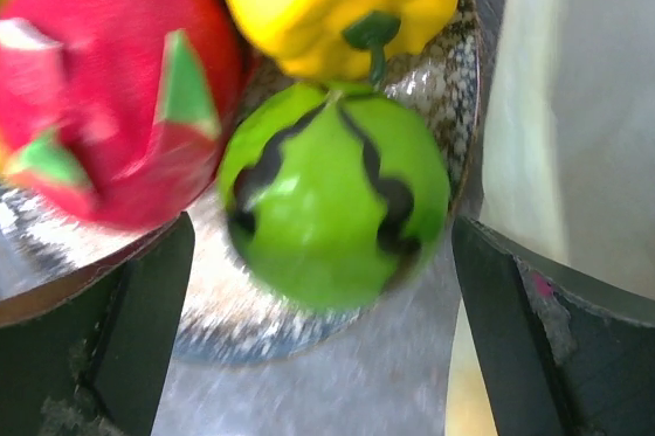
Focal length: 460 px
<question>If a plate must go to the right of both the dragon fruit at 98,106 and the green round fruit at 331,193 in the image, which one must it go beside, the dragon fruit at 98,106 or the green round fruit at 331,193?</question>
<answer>the green round fruit</answer>
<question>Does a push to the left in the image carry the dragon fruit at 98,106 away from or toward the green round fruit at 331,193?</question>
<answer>away from</answer>
